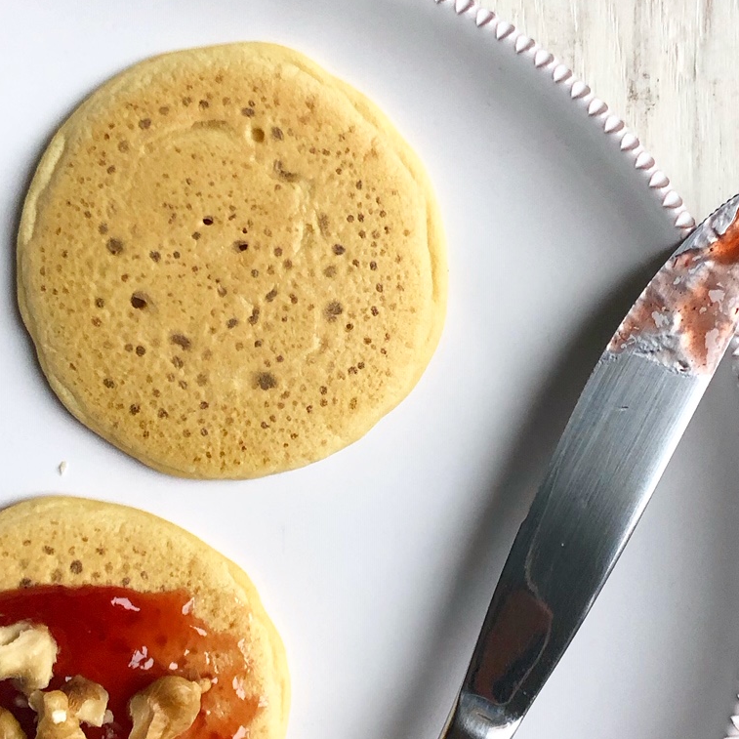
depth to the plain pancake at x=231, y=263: 339 millimetres
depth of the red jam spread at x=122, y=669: 340 millimetres
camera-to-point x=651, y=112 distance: 351 millimetres
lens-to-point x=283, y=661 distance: 346 millimetres
